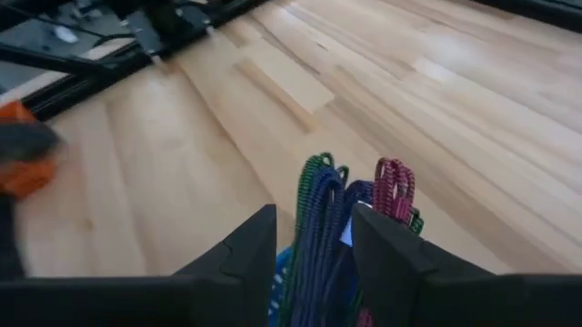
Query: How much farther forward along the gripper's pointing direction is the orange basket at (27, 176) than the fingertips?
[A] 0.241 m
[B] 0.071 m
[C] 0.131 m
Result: A
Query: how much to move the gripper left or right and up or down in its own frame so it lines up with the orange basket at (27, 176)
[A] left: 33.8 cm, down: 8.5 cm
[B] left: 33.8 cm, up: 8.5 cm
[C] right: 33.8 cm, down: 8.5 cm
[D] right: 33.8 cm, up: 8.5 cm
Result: A
